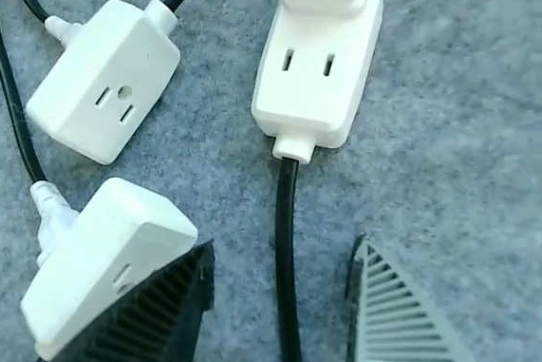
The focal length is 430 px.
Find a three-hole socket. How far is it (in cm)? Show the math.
Position in the image: (106, 83)
Edges: (63, 143), (160, 3)
Size in the image = sqrt((160 - 63)^2 + (143 - 3)^2) = 170 px
Physical size: about 6.4 cm
Depth = focal length * physical size / size in the image = 430 * 6.4 / 170 = 16.2 cm
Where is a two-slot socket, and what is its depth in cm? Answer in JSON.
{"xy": [319, 64], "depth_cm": 13.6}
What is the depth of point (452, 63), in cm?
14.7
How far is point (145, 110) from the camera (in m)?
0.174
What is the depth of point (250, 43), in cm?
17.7
